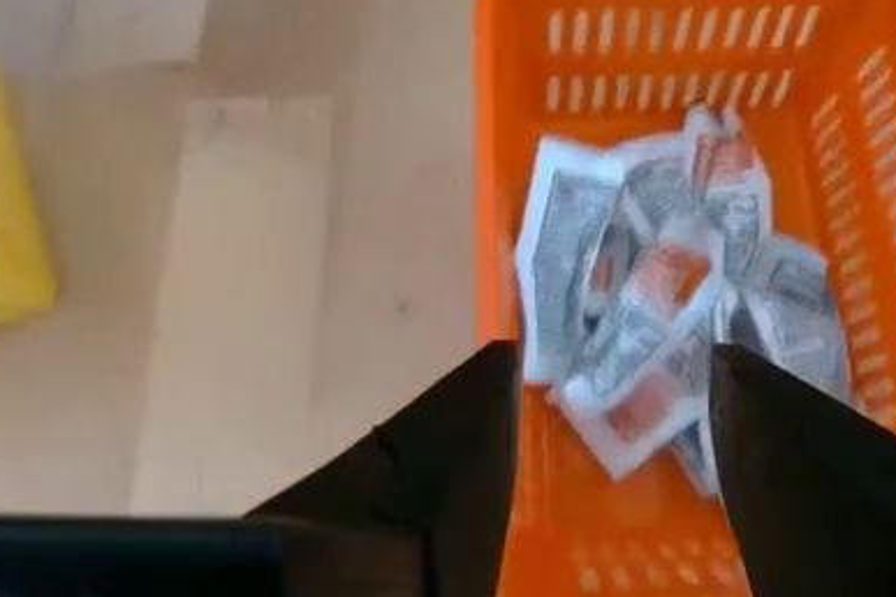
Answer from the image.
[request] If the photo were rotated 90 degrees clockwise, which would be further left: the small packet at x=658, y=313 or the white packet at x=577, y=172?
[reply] the small packet
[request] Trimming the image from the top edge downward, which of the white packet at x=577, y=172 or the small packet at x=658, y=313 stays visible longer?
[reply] the small packet
